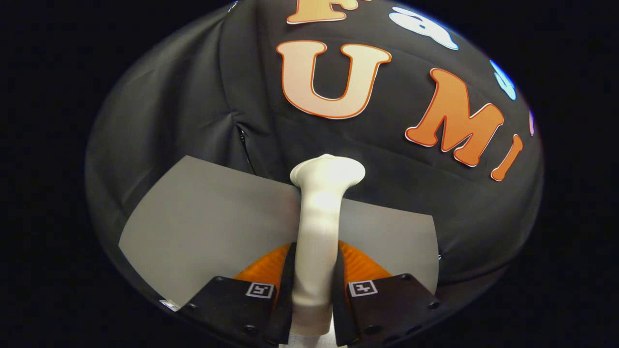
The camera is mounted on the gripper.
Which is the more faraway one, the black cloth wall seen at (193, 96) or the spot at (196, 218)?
the black cloth wall seen at (193, 96)
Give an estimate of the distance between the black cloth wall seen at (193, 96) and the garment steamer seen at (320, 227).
0.637 meters
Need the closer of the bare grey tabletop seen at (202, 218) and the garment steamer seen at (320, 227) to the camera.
the garment steamer
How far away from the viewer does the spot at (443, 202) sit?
0.526 meters
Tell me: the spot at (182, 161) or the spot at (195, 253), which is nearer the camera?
the spot at (195, 253)
